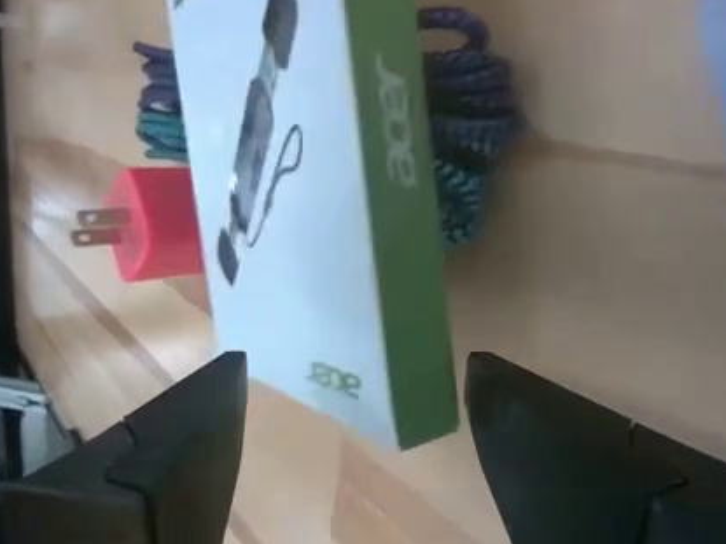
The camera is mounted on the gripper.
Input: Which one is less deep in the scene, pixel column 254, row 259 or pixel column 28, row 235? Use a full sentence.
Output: In the comparison between pixel column 254, row 259 and pixel column 28, row 235, the closer to the camera is pixel column 254, row 259.
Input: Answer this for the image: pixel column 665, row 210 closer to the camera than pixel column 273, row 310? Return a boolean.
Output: True
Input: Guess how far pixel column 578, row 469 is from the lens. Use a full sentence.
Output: Pixel column 578, row 469 lies at roughly 7.4 centimeters from the camera.
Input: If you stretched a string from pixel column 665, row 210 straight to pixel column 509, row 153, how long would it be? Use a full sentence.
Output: In the real scene, pixel column 665, row 210 and pixel column 509, row 153 are separated by 3.2 centimeters, point to point.
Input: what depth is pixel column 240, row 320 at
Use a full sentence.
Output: Relative to the camera, pixel column 240, row 320 sits at a depth of 14.5 centimeters.
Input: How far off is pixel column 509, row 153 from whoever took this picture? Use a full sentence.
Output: The z-distance from the camera to pixel column 509, row 153 is 12.3 centimeters.
